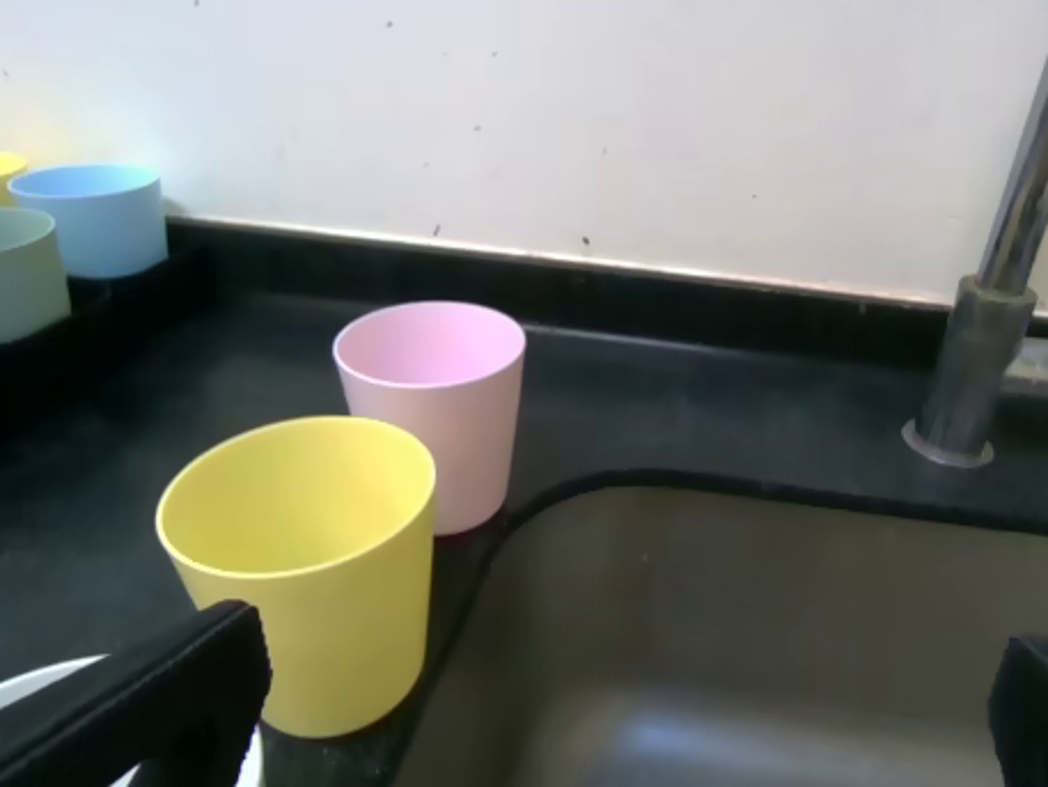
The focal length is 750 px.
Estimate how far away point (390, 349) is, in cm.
32.1
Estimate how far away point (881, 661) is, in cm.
32.0
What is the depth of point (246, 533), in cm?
24.1
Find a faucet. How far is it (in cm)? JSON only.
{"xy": [996, 363], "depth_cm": 37.1}
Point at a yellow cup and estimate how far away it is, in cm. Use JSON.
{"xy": [299, 505], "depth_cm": 25.6}
